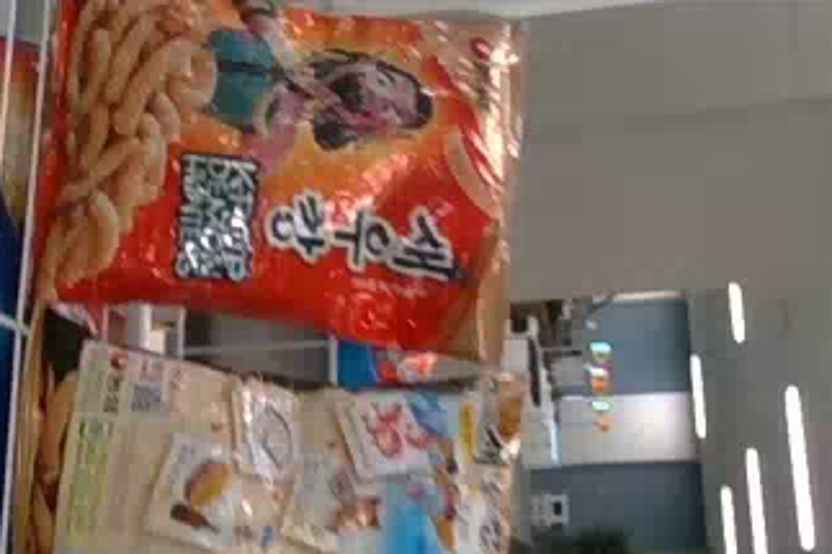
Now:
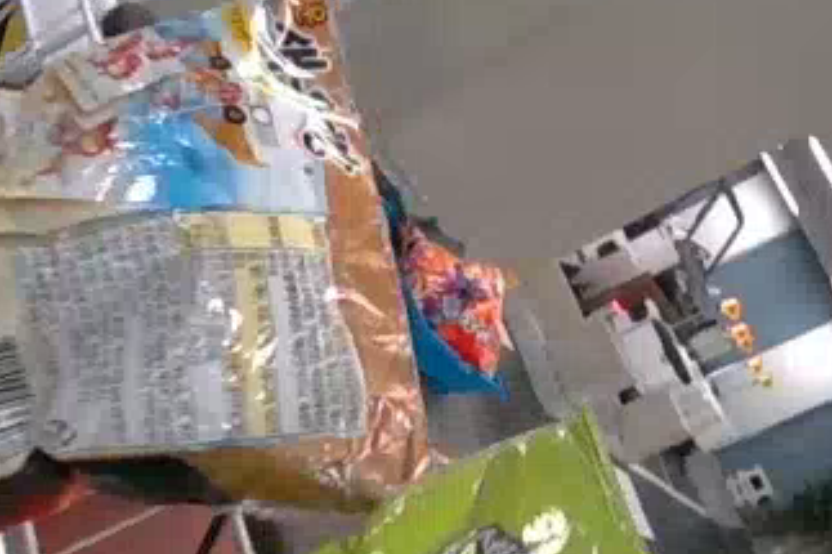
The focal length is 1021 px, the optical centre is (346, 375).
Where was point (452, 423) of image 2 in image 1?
hidden
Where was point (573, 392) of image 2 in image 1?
hidden
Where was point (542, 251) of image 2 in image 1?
hidden
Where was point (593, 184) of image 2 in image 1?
[546, 262]
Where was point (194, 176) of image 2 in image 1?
out of view
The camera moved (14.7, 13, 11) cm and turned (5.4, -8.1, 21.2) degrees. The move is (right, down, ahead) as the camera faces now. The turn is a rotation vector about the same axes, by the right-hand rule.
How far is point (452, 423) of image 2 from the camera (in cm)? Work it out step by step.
Match in image 1: hidden, so can't triangulate
Depth ≈ 151.2 cm
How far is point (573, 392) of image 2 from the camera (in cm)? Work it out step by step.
Match in image 1: hidden, so can't triangulate
Depth ≈ 595.5 cm
